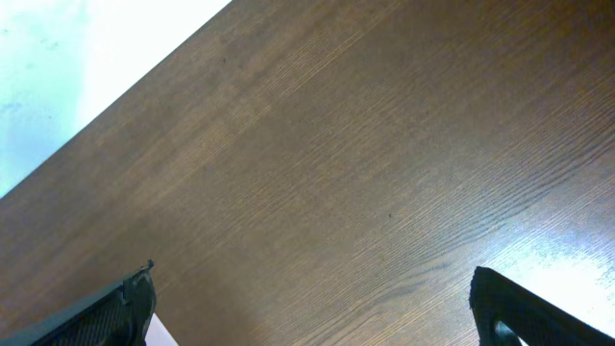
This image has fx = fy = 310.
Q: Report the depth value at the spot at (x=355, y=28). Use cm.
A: Maybe 37.8 cm.
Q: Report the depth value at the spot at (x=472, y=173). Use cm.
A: Maybe 35.3 cm.
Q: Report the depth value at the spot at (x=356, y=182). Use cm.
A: Maybe 37.1 cm.
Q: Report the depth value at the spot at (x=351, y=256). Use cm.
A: Maybe 36.8 cm.
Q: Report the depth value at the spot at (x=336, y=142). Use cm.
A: Maybe 37.5 cm.
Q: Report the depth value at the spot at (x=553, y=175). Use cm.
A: Maybe 34.2 cm.
